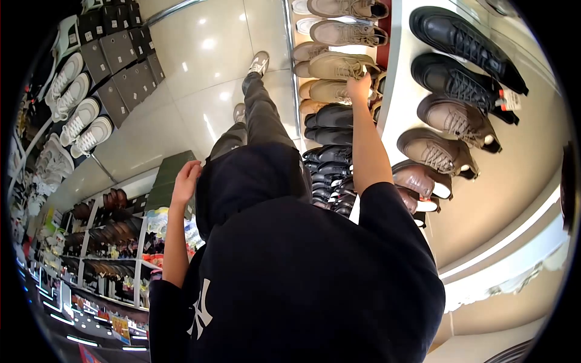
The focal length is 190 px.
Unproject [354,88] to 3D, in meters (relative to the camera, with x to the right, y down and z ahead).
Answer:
(0.174, -0.278, 0.445)

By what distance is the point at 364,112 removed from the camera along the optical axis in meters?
0.42

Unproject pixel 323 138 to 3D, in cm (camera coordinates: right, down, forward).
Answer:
(14.2, -22.3, 81.8)

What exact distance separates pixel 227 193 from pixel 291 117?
1.05 m

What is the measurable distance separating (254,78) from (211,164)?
0.61 meters

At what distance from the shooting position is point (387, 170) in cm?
33.6

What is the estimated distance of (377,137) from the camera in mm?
387

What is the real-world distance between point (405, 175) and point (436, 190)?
0.424 feet

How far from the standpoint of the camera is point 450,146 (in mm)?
386

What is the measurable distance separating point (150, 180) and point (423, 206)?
1713mm

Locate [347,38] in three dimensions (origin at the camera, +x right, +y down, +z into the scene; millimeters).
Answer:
(184, -496, 448)

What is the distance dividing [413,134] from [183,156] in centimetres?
148.1

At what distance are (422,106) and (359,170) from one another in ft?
0.81

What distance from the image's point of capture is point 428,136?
0.38m

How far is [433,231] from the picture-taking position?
73.7 centimetres

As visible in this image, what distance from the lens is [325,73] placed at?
570mm

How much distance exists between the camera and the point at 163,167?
1.24 m

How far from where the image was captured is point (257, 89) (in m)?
0.85
